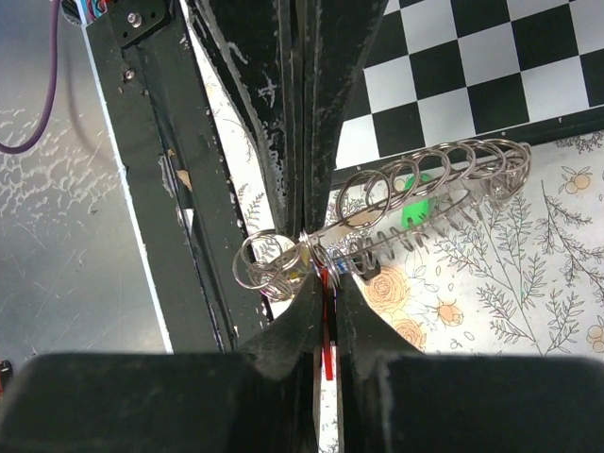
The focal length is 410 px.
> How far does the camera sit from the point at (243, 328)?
Approximately 38.9 cm.
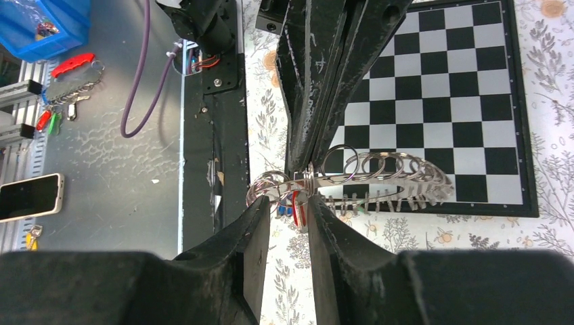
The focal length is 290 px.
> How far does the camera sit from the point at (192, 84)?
Approximately 54.6 cm.
